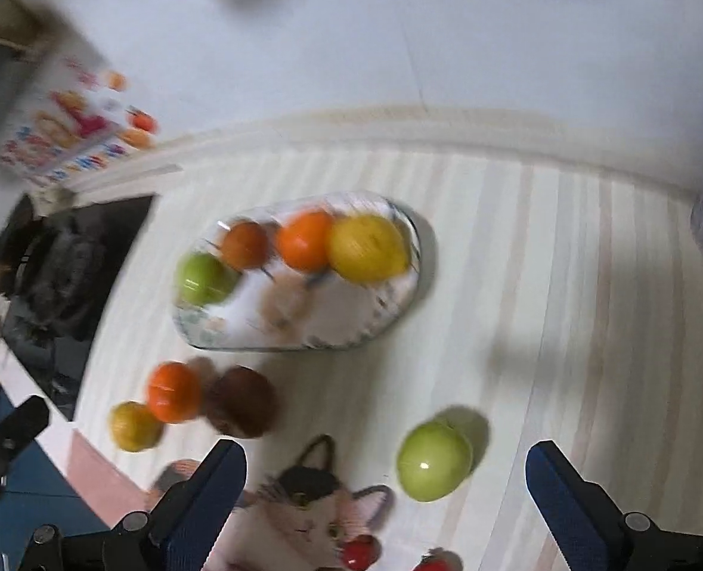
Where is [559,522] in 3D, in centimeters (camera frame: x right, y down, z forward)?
(5.4, 6.0, 7.0)

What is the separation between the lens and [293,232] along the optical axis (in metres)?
0.34

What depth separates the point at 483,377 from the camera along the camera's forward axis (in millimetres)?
277

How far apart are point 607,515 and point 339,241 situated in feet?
0.88

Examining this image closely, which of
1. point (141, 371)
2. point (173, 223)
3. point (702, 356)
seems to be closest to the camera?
point (702, 356)

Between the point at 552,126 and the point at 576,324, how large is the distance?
0.666ft

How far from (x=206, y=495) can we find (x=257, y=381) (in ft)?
0.74

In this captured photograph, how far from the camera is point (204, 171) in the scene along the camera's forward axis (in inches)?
21.17

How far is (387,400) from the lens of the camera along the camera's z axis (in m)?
0.29

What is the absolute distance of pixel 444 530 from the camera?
0.765 feet

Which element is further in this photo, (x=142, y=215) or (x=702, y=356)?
(x=142, y=215)

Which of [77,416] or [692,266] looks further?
[77,416]

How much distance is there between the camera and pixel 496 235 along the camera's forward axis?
1.071 ft

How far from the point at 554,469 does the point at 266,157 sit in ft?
1.66

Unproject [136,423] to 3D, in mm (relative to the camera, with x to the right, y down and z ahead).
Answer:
(-239, 139, 334)

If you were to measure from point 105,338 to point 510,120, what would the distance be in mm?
602

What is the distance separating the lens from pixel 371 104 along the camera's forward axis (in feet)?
1.26

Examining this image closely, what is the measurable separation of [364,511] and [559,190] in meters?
0.35

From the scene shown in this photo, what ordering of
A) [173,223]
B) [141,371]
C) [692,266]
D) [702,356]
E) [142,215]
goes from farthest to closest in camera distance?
[142,215], [173,223], [141,371], [692,266], [702,356]

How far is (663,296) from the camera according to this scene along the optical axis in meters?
0.25

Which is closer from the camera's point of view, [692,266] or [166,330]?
[692,266]

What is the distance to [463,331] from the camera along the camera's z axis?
299 mm

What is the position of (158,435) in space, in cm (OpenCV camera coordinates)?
(-22.8, 16.3, 35.9)
